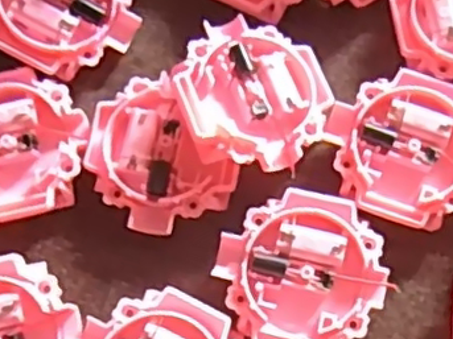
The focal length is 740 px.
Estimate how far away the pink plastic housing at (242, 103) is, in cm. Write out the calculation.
Edge pixels: (176, 96), (334, 96)
Real size ≈ 5.4 cm
Apparent size = 334 - 176 = 158 px
Depth = focal length × real size / apparent size = 740 × 5.4 / 158 = 25.3 cm
